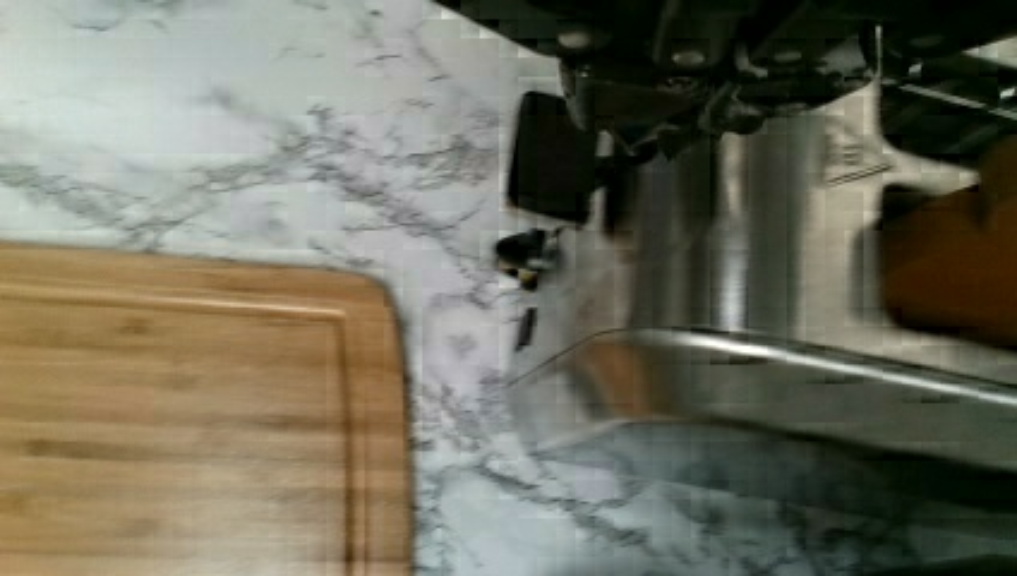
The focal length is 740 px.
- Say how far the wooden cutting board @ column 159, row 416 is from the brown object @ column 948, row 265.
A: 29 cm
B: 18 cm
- A
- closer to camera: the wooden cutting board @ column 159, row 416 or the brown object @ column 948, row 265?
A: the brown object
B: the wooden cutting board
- A
